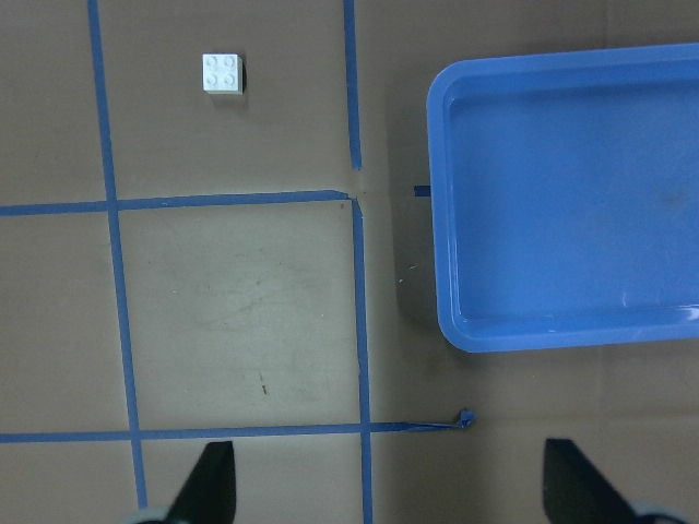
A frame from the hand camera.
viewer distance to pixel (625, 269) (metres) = 0.49
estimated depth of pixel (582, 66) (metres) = 0.45
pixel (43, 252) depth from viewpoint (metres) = 0.51
